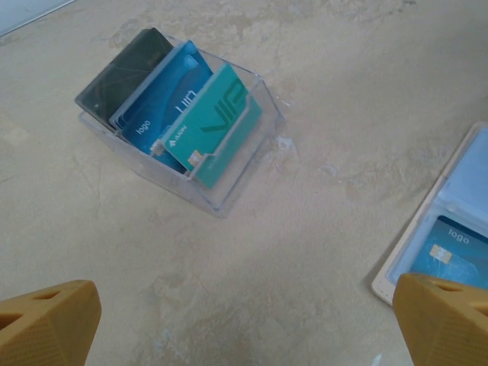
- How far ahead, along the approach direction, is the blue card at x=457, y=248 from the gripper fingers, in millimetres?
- approximately 79 mm
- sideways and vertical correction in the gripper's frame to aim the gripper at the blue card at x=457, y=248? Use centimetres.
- right by 13.5 cm and down by 4.7 cm
